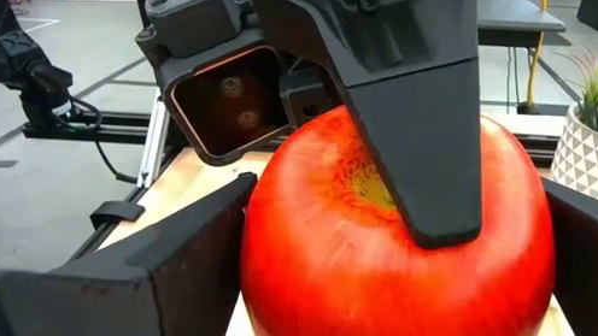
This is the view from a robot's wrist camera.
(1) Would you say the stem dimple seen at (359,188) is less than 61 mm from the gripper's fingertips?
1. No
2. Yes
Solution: 2. Yes
